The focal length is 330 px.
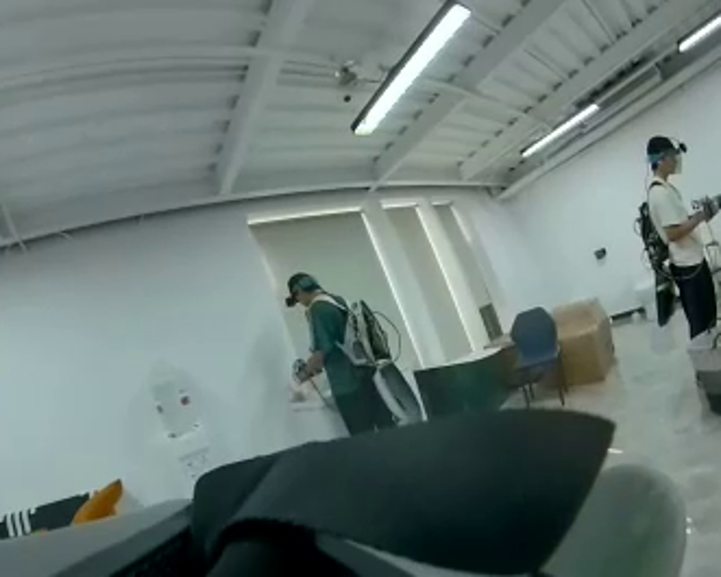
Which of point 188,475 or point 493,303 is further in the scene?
point 493,303

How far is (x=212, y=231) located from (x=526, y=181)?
457.1 centimetres

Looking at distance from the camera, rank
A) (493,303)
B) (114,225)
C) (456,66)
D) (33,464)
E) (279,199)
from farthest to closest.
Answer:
(493,303), (279,199), (456,66), (114,225), (33,464)

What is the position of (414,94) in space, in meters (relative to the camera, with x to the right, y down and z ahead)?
(0.554, -1.693, 2.905)

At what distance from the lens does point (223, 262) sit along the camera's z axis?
2.636 meters

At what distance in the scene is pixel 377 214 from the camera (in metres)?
3.954

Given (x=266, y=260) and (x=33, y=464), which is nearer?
(x=33, y=464)

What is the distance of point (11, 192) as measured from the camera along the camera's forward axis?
4.688ft

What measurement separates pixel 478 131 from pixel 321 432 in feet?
12.438

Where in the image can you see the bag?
(445, 486)

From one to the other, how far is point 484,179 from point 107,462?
18.819ft

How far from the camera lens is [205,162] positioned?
2.432 metres

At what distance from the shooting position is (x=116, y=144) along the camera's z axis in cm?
174.5

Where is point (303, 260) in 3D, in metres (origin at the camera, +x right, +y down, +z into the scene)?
(-0.538, -0.283, 3.236)

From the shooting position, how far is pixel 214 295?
248.5 centimetres

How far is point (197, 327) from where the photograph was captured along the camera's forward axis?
2.312 m

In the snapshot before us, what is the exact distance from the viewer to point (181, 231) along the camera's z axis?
2.523 meters

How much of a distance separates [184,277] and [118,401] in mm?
1117

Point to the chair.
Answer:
[641, 543]
